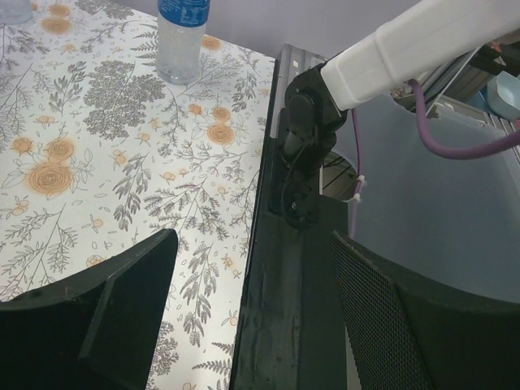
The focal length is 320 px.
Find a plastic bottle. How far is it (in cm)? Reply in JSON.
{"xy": [183, 18], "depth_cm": 40.2}
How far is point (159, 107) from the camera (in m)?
0.452
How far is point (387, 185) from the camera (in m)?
0.504
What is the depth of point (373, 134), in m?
0.565
